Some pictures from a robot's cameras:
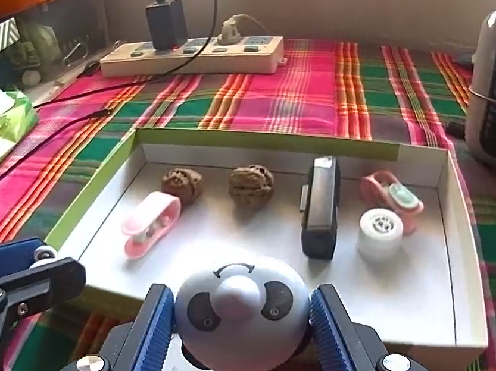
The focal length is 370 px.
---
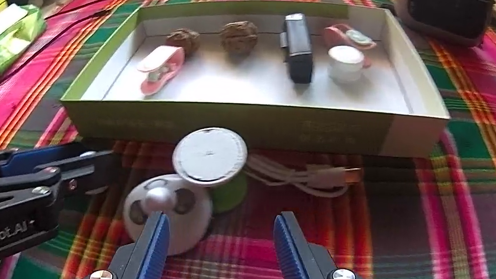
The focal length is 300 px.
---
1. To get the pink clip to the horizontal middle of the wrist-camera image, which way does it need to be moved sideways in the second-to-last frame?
Right.
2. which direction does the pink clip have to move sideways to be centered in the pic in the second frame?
Right.
